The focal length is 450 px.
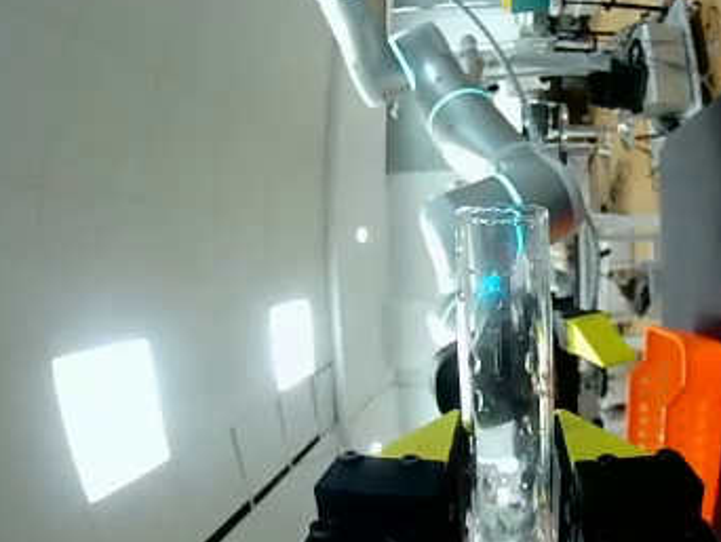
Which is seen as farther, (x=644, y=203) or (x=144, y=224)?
(x=644, y=203)

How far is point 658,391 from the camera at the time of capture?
1.651 ft

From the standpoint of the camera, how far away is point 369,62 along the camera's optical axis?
2.188 ft

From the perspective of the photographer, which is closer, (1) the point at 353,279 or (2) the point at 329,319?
(2) the point at 329,319

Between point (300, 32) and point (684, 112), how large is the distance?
297.2 centimetres

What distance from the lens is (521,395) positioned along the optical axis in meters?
0.092

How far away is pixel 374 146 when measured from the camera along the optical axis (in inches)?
200.33

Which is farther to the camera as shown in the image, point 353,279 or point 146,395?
point 353,279

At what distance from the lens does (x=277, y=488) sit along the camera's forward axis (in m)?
2.888

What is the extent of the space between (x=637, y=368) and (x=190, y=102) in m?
2.425

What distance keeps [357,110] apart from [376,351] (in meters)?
2.645

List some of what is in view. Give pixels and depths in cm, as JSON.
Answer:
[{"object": "test tube", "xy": [502, 355], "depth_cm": 9.3}]

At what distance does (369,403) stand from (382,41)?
4457 millimetres

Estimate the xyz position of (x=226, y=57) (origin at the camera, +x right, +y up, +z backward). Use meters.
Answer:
(-0.919, 1.260, -2.492)

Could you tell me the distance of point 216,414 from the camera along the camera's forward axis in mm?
2413

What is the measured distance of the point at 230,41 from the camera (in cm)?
250.3

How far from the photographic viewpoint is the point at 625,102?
1.820m

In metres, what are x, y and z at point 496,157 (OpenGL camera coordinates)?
(0.151, 0.130, -0.481)
